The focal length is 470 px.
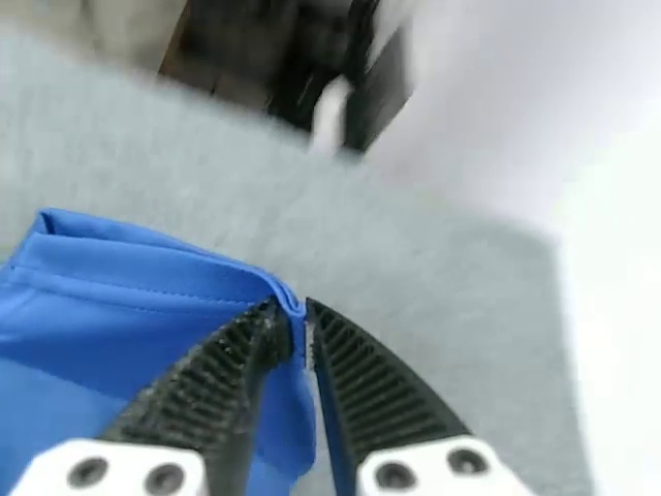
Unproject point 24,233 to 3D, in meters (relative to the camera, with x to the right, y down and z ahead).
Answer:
(-0.240, -0.006, 0.377)

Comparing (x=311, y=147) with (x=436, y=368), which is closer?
(x=436, y=368)

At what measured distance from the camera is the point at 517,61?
0.756m

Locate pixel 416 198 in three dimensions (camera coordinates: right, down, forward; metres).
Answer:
(0.106, -0.049, 0.540)

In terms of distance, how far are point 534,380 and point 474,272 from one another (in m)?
0.124

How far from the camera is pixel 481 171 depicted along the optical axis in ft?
2.530

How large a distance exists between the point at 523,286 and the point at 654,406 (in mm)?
164

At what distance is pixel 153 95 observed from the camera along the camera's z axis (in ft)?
1.578

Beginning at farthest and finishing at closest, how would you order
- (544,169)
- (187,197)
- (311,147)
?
(544,169), (311,147), (187,197)

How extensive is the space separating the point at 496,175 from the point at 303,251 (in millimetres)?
417

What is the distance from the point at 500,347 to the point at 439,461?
1.474 ft

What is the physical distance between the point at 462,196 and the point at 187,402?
2.494 ft

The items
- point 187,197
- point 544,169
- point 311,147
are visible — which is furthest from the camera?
point 544,169

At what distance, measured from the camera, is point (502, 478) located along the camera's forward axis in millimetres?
73

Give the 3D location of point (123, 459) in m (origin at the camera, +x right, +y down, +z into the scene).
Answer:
(-0.031, 0.034, 0.074)

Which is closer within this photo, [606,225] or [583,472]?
[583,472]

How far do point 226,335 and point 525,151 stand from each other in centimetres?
67.7

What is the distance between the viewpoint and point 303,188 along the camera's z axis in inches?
19.36

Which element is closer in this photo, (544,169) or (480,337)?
(480,337)

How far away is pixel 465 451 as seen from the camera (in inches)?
3.04

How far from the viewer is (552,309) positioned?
0.533m

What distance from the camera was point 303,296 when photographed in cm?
43.6

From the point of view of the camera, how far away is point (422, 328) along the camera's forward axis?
465mm
